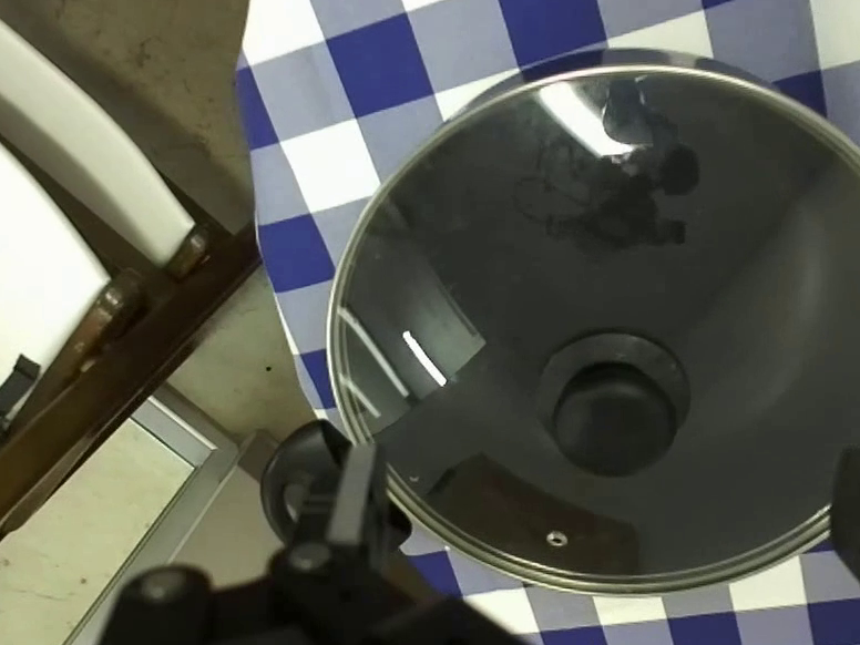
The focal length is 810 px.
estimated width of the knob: 44 mm
